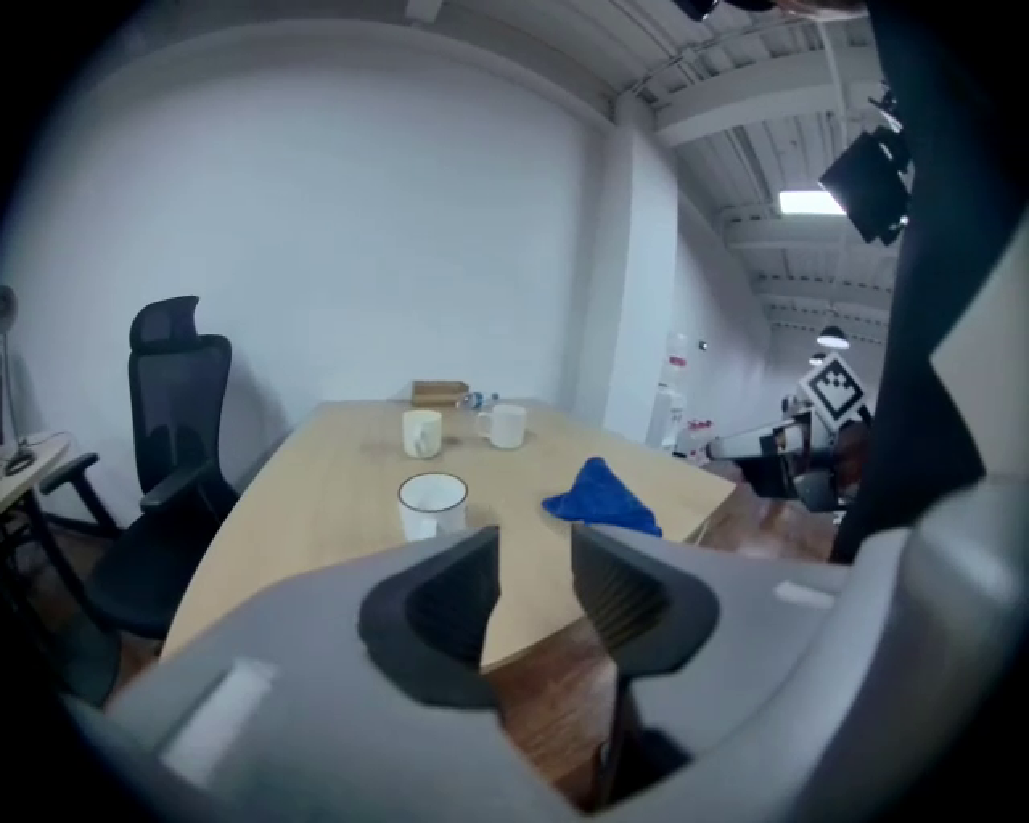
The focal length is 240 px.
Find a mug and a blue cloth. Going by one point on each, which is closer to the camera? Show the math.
Mug: at (502, 425), depth ~ 59.7 cm
Blue cloth: at (598, 499), depth ~ 36.2 cm
Depths: 36.2 < 59.7
Closer to the camera: blue cloth
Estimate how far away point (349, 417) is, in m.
0.689
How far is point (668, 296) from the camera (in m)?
1.278
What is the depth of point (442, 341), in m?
0.991
